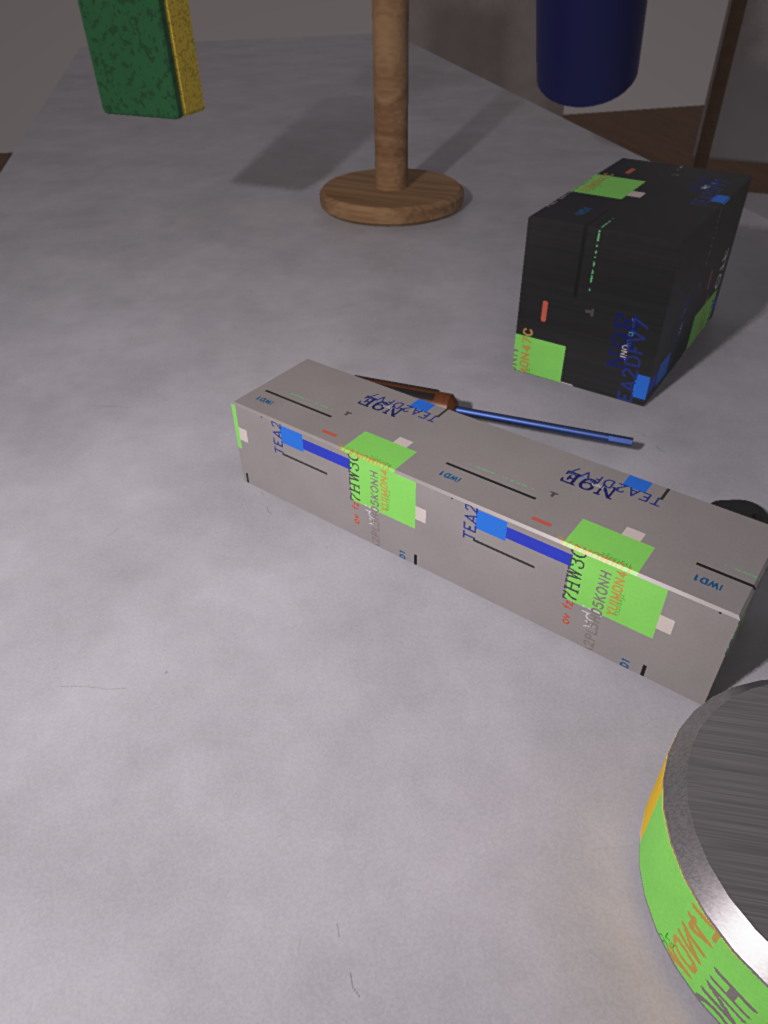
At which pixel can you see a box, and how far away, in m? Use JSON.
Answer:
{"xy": [512, 520], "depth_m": 0.226}

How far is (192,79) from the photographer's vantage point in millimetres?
423

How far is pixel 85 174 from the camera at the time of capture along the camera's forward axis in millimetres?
684

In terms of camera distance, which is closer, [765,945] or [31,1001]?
[765,945]

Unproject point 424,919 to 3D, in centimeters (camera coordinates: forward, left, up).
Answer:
(17.3, -1.0, -9.6)

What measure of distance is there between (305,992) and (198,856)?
42 mm

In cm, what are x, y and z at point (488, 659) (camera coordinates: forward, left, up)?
(23.3, -3.3, -4.7)

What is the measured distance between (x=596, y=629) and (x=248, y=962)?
132 millimetres

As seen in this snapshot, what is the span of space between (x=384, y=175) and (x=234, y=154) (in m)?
0.239

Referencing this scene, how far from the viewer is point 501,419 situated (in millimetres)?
328

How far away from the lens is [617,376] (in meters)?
0.348

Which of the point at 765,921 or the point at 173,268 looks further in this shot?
the point at 173,268

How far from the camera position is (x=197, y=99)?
1.415 feet

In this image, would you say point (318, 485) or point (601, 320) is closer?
point (318, 485)

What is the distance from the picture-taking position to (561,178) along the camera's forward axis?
652mm

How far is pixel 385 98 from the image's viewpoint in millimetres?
541

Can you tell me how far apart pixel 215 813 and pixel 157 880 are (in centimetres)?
2.1

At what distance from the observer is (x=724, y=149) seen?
155.4cm
